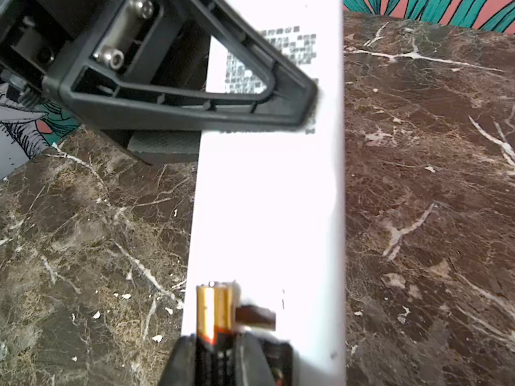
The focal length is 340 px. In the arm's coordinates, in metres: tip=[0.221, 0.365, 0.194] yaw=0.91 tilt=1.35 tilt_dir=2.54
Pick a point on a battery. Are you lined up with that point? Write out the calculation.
Battery: at (213, 313)
Where the gripper would land if lowered vertically: (210, 354)
Error right in the image ≈ 0.005 m
Error up in the image ≈ 0.002 m
Image right, in the arm's axes = (cos(yaw), sin(yaw)) = (cos(0.91), sin(0.91)) = (0.614, 0.790)
Image up, in the arm's axes = (-sin(yaw), cos(yaw)) = (-0.790, 0.614)
Move = error right * image right + error up * image up = 0.005 * (0.614, 0.790) + 0.002 * (-0.790, 0.614) = (0.001, 0.005) m
Goal = tip + move = (0.221, 0.365) + (0.001, 0.005) = (0.222, 0.370) m
Length of the move = sqrt(0.001^2 + 0.005^2) = 0.005 m
Lined up (within 0.02 m)? 0.005 < 0.02, so yes
